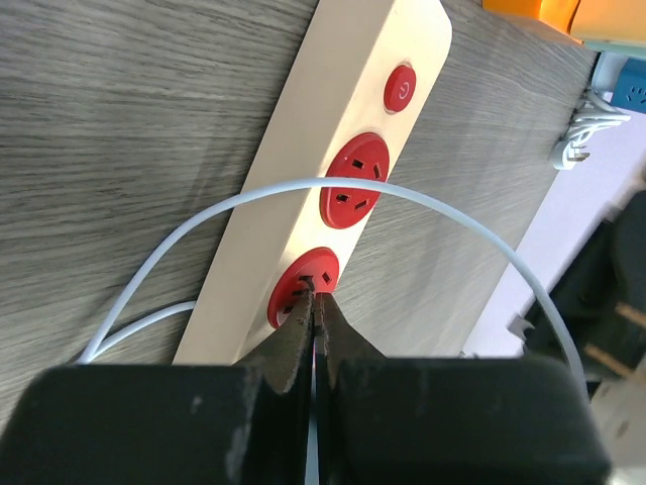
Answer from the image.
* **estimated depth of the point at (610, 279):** 7.4 inches
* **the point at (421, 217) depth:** 11.4 inches
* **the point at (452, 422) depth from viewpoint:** 1.2 inches
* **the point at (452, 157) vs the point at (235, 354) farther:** The point at (452, 157)
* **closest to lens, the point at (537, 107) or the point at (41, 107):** The point at (41, 107)
